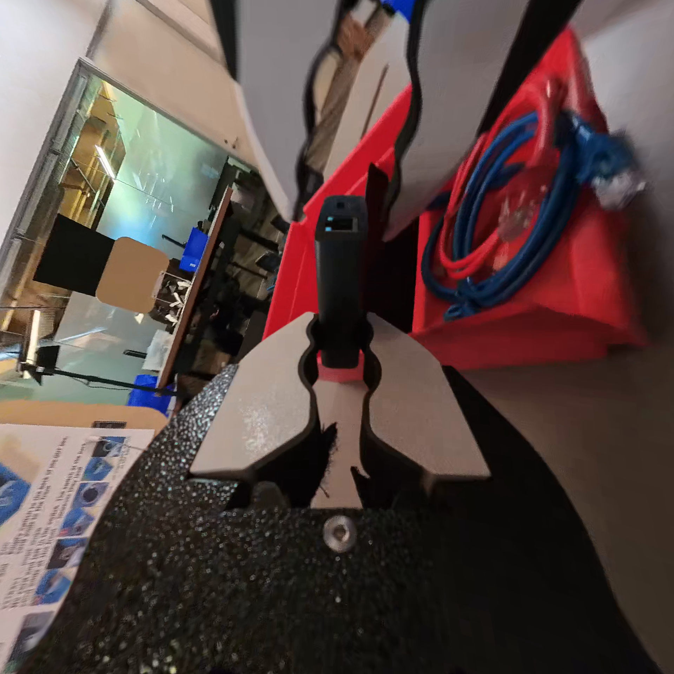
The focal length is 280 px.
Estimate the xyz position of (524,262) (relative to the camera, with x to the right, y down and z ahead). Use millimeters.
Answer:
(102, -40, 154)

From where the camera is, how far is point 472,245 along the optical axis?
0.244m

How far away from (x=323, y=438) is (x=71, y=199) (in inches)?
169.95

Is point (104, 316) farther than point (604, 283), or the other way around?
point (104, 316)

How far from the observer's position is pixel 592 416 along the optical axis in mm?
150

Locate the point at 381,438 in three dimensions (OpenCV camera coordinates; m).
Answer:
(0.011, 0.025, 0.070)

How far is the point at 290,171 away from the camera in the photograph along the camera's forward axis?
0.359 feet

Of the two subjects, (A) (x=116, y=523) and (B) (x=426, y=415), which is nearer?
(A) (x=116, y=523)

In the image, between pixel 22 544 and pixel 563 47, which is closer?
pixel 563 47

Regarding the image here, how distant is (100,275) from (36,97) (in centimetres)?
298.7

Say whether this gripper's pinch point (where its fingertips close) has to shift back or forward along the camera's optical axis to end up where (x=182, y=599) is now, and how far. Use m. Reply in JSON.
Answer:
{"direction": "back", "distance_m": 0.102}

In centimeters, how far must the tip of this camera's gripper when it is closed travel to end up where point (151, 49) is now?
482.4

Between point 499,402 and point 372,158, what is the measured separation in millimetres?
246

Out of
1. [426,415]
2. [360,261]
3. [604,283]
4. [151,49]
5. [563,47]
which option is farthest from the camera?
[151,49]

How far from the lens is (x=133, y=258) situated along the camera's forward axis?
4.592ft

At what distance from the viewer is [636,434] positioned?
13.5 cm

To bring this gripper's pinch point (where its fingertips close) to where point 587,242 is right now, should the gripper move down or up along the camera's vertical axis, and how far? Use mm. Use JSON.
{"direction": "up", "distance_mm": 35}

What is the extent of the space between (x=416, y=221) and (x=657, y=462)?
255 millimetres

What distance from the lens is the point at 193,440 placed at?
0.069m

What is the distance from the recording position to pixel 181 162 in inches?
134.35

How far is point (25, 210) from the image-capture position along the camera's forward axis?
2794 millimetres

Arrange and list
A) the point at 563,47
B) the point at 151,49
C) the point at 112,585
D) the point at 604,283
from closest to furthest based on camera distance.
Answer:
the point at 112,585
the point at 604,283
the point at 563,47
the point at 151,49

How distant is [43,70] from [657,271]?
4653mm

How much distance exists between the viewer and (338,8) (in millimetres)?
75

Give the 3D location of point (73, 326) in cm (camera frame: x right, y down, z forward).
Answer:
(-292.3, -11.5, 313.8)

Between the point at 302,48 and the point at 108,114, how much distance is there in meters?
4.538

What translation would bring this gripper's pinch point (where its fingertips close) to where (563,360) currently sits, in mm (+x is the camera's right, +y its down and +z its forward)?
(132, 23, 21)
